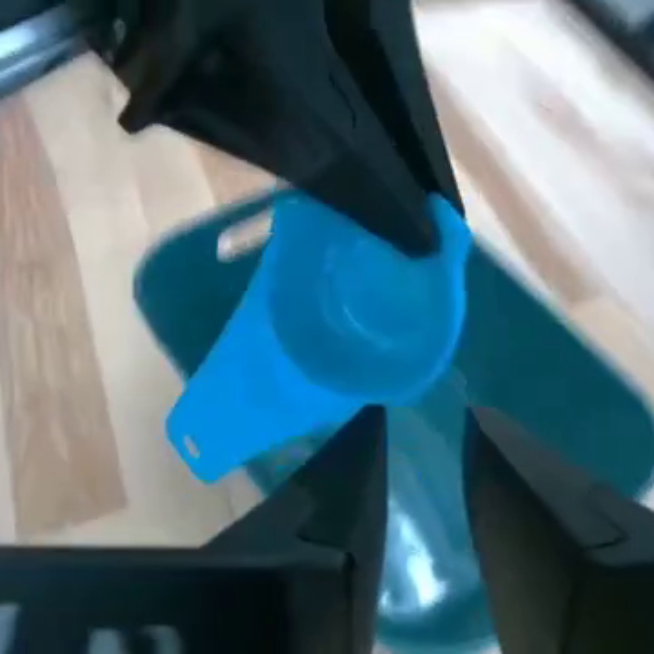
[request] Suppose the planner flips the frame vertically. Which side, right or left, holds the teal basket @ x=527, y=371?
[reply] right
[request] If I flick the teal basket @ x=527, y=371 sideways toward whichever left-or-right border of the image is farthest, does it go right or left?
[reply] left
